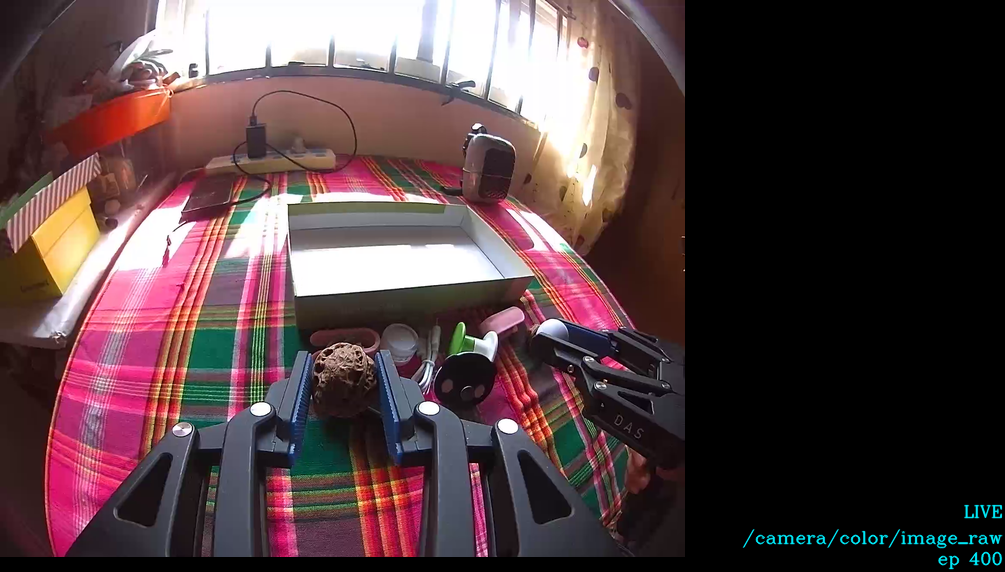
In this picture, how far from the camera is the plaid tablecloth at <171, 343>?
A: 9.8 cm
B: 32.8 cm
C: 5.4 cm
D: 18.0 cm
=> D
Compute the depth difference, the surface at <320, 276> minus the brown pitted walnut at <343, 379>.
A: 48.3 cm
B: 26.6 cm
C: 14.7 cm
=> C
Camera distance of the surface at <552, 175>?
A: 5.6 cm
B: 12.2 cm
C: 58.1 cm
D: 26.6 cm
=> C
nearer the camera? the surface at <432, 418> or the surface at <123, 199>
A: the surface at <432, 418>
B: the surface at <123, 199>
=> A
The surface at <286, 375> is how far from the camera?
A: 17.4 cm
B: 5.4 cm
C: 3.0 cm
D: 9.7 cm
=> A
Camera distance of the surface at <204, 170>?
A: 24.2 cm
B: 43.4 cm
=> B
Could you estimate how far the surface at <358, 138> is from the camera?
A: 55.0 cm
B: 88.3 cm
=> A
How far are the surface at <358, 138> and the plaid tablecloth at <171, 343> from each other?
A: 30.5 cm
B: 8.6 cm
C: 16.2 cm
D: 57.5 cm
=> D
